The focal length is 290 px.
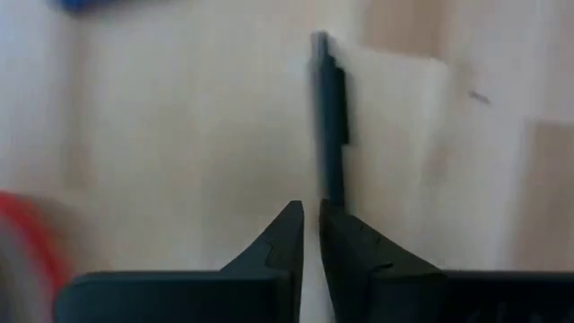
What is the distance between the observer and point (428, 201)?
4.87 inches

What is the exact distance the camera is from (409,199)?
0.123 metres

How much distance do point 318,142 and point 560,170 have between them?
0.366ft

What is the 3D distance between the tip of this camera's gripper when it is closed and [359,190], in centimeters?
2.3

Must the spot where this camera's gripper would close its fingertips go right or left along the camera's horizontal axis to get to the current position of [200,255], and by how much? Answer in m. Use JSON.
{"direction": "left", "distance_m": 0.045}

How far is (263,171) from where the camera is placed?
114mm

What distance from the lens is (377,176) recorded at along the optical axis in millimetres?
120

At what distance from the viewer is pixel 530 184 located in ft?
0.421

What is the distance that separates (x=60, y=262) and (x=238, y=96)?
92 mm

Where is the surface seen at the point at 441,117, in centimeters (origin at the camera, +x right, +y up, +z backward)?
(6.3, 1.9, -12.0)

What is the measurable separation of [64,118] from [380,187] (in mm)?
123

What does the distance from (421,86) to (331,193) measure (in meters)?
0.057

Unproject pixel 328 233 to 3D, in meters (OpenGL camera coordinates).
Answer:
(0.012, -0.021, -0.087)

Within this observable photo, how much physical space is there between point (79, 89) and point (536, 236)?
200 mm

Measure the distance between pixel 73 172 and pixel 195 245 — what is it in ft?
0.171

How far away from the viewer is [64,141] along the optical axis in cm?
10.4

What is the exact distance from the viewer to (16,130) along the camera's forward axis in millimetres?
102

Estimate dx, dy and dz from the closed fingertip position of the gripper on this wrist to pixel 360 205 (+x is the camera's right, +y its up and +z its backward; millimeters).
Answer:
(19, 2, -11)

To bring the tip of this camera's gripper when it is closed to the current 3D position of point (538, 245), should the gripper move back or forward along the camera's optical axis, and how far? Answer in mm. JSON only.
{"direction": "forward", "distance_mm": 23}

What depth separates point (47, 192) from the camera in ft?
0.345

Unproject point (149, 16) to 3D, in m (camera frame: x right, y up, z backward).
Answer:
(-0.050, 0.053, -0.103)

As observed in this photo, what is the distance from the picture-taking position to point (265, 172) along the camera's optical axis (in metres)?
0.114
